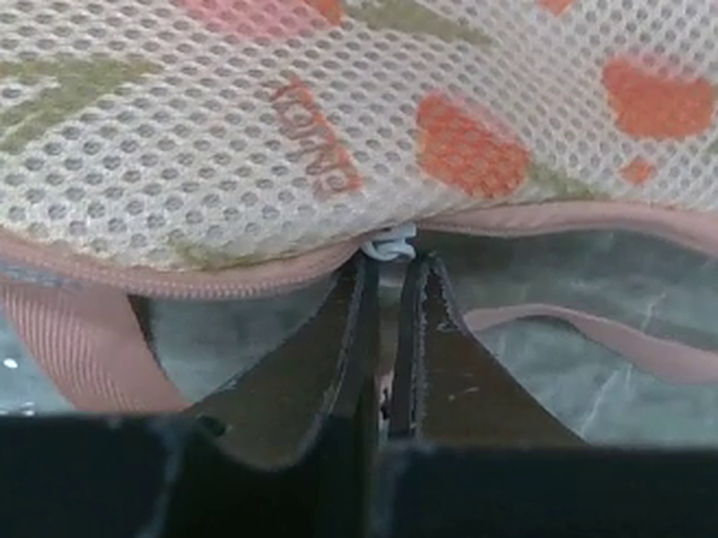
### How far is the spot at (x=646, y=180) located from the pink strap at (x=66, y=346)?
114 mm

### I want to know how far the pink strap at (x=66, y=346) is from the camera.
171 mm

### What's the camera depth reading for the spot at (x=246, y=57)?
135 mm

